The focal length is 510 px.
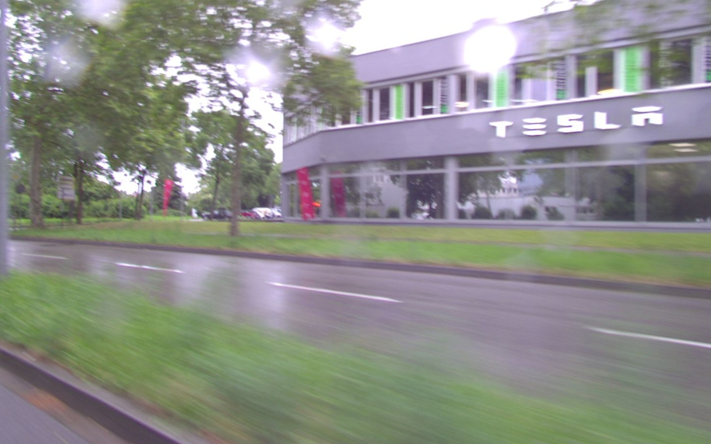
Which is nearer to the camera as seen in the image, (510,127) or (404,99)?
(510,127)

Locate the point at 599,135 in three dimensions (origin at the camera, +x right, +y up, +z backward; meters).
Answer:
(9.10, 3.14, -19.11)

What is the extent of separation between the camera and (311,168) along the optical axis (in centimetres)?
2823

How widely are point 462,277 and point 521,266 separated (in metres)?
1.19

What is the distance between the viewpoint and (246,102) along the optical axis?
2251 centimetres

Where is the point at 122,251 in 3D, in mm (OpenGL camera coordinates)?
(-8682, -1056, -19158)

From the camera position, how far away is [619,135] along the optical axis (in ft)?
61.4

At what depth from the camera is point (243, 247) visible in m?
16.4

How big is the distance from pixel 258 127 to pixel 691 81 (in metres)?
16.5

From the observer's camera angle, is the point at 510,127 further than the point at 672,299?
Yes

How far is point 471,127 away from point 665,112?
718 cm

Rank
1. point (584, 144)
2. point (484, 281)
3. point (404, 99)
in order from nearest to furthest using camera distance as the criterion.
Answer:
point (484, 281)
point (584, 144)
point (404, 99)

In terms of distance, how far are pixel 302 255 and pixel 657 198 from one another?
1302 centimetres

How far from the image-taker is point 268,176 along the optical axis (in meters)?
48.9

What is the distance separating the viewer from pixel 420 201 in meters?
57.9

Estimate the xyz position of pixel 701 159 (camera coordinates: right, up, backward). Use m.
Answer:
(11.79, 2.07, -17.51)

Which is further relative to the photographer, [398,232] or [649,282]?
[398,232]

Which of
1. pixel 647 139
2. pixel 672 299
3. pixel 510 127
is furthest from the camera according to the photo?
pixel 510 127

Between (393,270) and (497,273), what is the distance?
2.41 metres

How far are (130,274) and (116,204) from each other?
55800 mm

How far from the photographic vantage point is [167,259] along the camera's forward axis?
15.9m

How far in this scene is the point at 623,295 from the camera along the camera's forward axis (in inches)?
338

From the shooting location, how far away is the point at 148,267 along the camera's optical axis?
13833 mm
